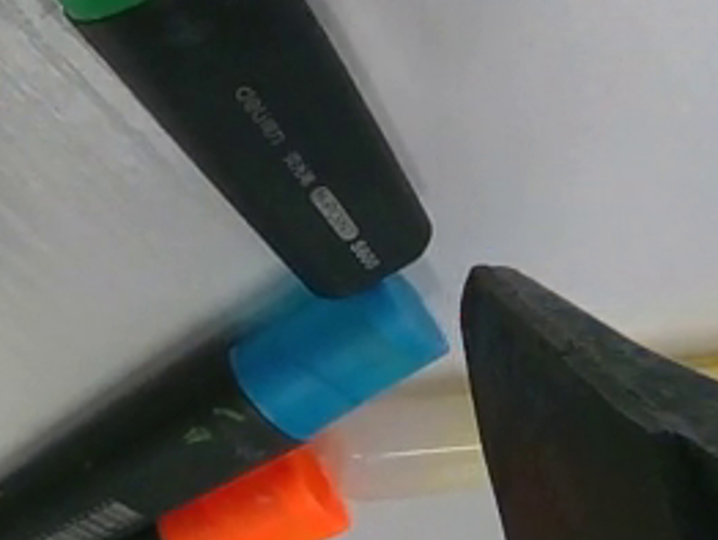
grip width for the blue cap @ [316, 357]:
0.9 inches
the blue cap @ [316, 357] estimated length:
1.4 inches
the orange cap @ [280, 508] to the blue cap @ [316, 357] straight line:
1.8 inches
